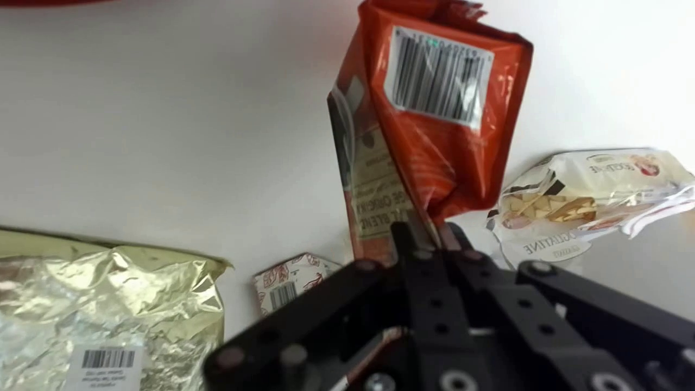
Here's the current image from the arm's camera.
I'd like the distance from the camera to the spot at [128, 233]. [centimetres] That's 34.4 cm.
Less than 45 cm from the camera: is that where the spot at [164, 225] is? Yes.
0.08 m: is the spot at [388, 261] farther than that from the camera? Yes.
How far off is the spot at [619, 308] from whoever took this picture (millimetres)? It's 105 mm away.
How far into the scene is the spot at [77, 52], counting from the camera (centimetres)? It's 19.5 cm away.
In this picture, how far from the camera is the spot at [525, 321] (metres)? 0.092 m, roughly.
